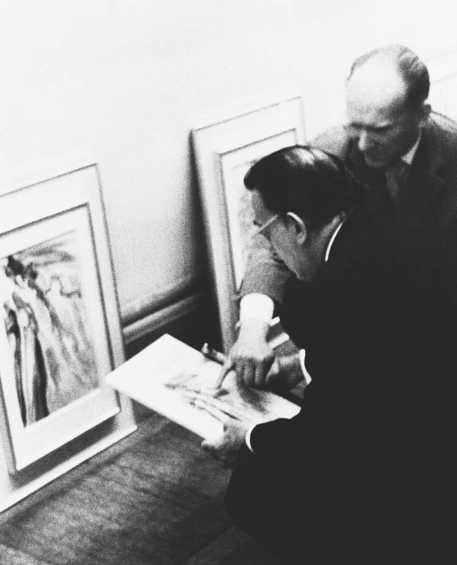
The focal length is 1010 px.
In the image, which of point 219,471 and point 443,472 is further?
point 219,471

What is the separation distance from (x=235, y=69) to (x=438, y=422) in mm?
1901

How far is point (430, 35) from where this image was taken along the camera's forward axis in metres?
4.55

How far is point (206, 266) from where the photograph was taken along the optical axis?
3.65 meters

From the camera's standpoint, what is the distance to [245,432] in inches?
91.6

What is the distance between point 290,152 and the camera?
7.01 ft

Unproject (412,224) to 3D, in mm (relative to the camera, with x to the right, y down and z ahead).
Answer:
(377, -119, 2070)

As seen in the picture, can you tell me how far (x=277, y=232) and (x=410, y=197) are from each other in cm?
97

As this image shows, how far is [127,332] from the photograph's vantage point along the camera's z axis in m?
3.40

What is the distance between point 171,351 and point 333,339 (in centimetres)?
81

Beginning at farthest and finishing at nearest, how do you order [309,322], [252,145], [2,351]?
[252,145], [2,351], [309,322]

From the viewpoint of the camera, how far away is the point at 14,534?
2861 millimetres

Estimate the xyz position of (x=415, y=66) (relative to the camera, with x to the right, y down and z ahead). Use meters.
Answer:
(0.51, -0.59, 2.77)

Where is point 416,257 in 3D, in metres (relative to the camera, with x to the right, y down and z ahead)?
(0.37, -0.05, 1.98)

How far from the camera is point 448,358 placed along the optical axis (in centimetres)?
199

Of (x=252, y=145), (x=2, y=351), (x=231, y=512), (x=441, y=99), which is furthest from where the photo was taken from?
(x=441, y=99)

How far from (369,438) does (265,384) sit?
1.90 feet

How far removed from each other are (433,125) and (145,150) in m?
0.93

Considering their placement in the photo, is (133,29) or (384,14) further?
(384,14)

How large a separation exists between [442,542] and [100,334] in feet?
4.58

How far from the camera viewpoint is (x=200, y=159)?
136 inches

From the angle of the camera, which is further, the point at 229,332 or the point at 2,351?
the point at 229,332

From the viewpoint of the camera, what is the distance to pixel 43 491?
306cm
